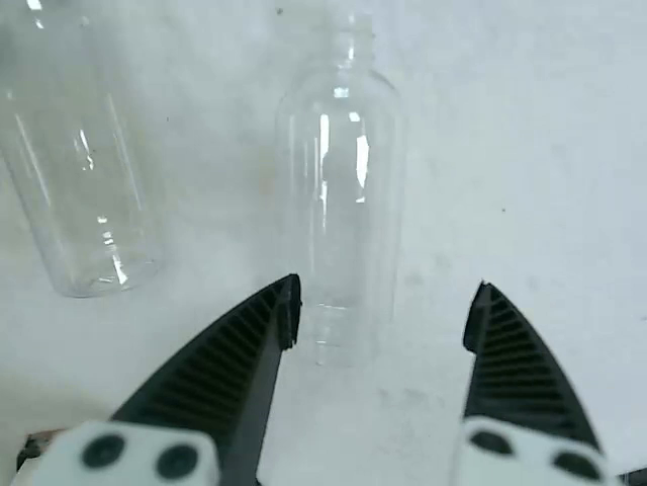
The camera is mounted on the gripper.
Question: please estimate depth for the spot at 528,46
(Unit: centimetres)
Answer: Maybe 16.2 cm.

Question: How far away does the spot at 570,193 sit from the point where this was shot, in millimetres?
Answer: About 180 mm.

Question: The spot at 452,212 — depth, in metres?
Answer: Close to 0.180 m.

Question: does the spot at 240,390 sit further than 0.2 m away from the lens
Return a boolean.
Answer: false

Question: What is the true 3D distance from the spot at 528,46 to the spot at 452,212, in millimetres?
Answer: About 64 mm, straight-line.

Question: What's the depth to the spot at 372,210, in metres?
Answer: Approximately 0.179 m.

